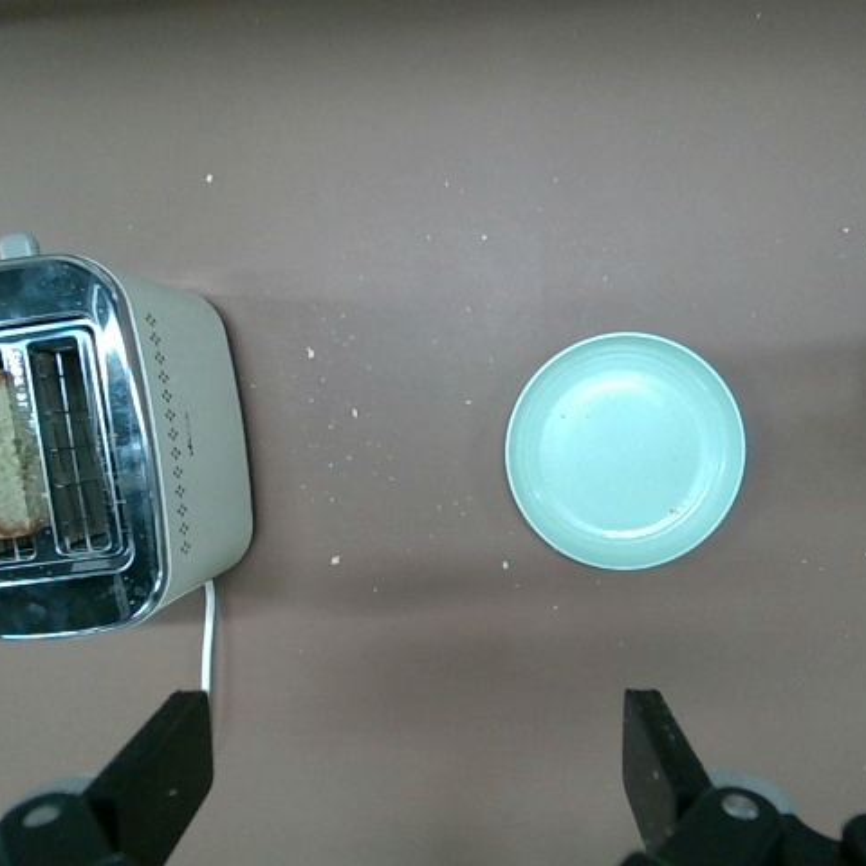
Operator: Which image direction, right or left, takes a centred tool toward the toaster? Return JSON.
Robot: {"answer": "left"}
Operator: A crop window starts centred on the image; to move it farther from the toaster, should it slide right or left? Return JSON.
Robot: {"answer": "right"}
